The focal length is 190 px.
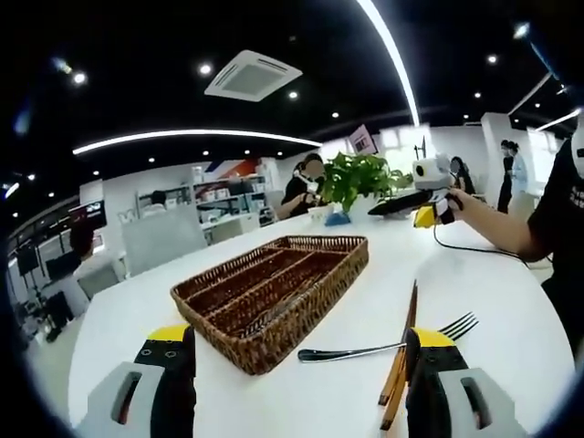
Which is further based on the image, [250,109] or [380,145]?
[380,145]

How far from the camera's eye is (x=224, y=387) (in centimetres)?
14.0

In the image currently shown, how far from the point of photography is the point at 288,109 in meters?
3.266

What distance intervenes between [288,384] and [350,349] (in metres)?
0.077

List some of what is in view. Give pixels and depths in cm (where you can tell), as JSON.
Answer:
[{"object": "potted plant", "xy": [363, 182], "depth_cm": 71.1}, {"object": "fork", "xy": [388, 345], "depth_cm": 16.8}, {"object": "white table", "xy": [511, 310]}, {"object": "wicker tray", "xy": [274, 292], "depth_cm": 29.0}]

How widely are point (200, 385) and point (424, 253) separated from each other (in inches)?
18.51

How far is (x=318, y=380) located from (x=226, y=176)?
5694 millimetres

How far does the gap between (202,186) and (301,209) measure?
3.859 m

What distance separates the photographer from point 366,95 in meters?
2.864

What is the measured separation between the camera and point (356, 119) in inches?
154.67

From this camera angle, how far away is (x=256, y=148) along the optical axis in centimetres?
531.3

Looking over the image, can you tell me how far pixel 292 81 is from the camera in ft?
7.442

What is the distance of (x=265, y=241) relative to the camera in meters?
0.782

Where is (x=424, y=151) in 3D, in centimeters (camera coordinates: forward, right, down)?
(219.1, 178.3, -124.7)

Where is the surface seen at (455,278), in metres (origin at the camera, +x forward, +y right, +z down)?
(0.243, 0.258, 0.071)

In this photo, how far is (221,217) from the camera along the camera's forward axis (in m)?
3.254

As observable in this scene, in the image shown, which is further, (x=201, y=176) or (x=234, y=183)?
(x=201, y=176)
